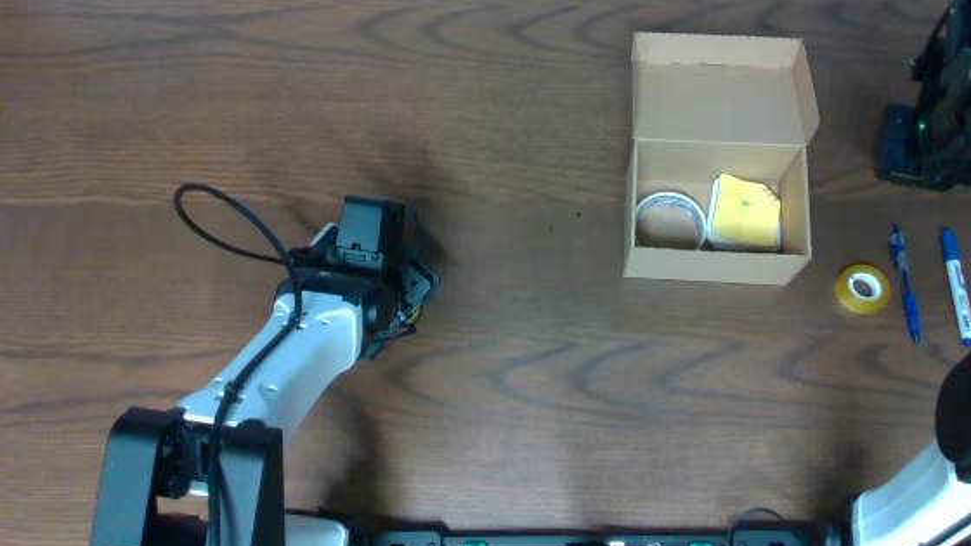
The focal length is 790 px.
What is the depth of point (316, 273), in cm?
65.3
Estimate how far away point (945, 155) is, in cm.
67.5
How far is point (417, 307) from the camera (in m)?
0.821
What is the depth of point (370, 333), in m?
0.657
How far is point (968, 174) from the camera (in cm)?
72.3
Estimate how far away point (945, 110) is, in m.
0.611
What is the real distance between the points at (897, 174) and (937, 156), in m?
0.051
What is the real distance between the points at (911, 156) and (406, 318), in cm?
51.3
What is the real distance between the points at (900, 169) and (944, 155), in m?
0.054
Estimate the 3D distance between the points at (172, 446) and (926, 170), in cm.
64.7
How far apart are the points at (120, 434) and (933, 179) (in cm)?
67.6
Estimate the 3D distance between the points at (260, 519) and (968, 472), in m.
0.427
